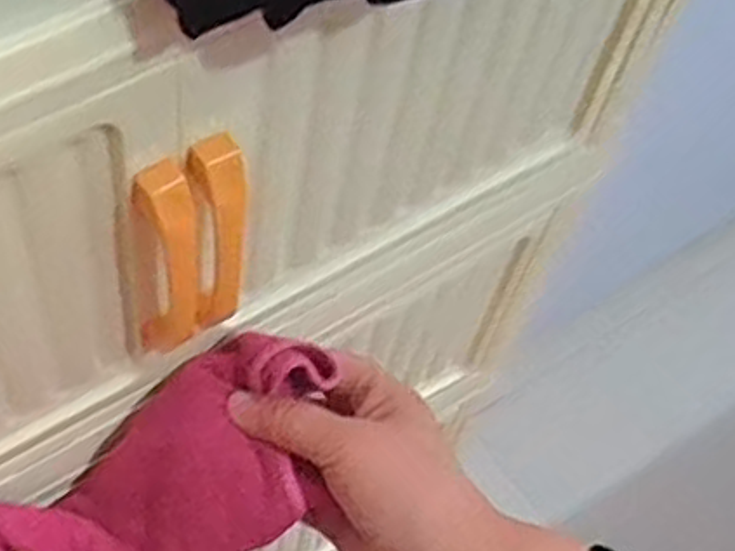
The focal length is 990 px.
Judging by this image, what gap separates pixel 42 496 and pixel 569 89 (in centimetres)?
32.5

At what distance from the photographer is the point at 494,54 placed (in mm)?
448

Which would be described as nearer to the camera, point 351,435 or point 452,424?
point 351,435

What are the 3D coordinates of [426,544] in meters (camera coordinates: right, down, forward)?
(0.023, 0.106, 0.391)

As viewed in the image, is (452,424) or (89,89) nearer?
(89,89)

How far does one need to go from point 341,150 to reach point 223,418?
125 millimetres

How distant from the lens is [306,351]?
1.425 ft

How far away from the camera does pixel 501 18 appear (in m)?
0.427

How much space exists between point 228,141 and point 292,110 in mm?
43

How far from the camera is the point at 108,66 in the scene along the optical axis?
0.284 m

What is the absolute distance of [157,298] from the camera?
37.9cm

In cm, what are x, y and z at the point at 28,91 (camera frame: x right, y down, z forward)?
(-9.4, -5.2, 27.2)

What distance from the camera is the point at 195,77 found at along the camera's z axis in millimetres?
312

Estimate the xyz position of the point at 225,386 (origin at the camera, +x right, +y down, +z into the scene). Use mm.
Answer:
(-64, 50, 438)

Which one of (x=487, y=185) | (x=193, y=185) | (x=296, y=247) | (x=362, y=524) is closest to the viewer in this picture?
(x=193, y=185)

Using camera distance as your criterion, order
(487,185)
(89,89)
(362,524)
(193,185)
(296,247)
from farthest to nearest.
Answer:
1. (487,185)
2. (296,247)
3. (362,524)
4. (193,185)
5. (89,89)

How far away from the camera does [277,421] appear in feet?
1.377

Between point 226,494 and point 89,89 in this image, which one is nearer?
point 89,89

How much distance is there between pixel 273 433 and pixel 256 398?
0.99 inches

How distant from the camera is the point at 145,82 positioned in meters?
0.300

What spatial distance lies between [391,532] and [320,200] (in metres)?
0.144

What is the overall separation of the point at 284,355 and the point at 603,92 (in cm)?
22.2

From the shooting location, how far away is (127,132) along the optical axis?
0.310m
